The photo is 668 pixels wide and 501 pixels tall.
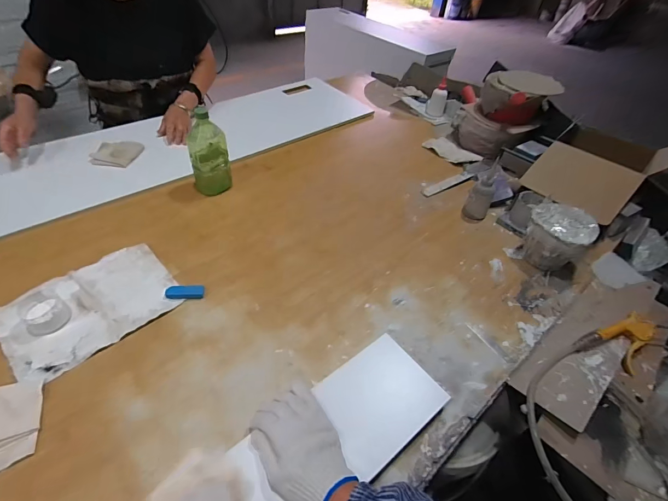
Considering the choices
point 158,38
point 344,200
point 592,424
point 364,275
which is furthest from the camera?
point 158,38

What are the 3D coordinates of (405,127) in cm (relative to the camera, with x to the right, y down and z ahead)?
(27.7, -48.0, 132.0)

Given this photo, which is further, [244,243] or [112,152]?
[112,152]

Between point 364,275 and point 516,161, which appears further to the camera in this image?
point 516,161

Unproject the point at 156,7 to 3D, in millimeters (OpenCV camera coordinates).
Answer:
(-536, -732, 1023)

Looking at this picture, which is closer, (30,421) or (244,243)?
(30,421)

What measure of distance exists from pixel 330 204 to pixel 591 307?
635 millimetres

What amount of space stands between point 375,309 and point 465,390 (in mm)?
209

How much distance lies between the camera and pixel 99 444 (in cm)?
48.3

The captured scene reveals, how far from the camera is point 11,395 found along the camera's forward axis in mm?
511

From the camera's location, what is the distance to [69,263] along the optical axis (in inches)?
28.00

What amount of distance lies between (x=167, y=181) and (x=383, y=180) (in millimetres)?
622

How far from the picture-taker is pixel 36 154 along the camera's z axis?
937 millimetres

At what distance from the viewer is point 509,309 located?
70.1cm

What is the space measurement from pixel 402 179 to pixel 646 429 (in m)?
0.768

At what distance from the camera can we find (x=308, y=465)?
1.355 ft

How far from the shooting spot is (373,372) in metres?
0.550

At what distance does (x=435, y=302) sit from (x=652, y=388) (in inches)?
15.83

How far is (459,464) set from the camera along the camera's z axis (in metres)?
0.620

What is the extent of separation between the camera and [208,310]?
2.112ft

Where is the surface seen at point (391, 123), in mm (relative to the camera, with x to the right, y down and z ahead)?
(225, -492, 1318)

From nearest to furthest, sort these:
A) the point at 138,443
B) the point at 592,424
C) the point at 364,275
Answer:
the point at 138,443 < the point at 592,424 < the point at 364,275

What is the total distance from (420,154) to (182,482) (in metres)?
1.087
